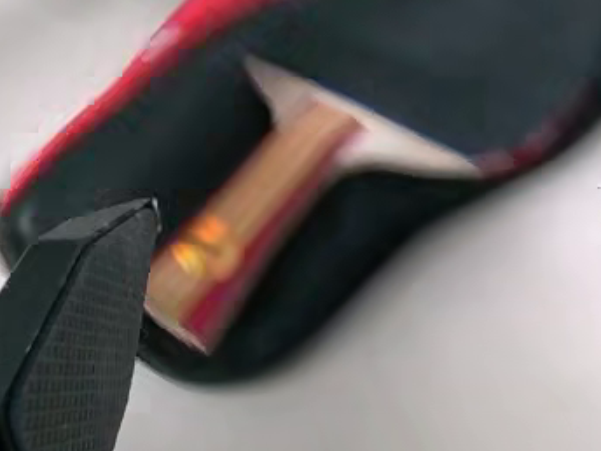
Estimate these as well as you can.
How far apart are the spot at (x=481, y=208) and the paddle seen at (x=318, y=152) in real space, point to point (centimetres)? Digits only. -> 6.5
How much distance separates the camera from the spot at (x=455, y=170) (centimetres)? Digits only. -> 25.0
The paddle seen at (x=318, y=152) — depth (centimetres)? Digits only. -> 23.9
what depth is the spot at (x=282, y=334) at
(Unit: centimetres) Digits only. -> 22.9
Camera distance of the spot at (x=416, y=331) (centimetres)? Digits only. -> 23.2
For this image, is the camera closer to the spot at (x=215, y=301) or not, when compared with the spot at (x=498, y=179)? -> yes
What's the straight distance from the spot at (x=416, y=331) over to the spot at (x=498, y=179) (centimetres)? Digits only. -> 6.7
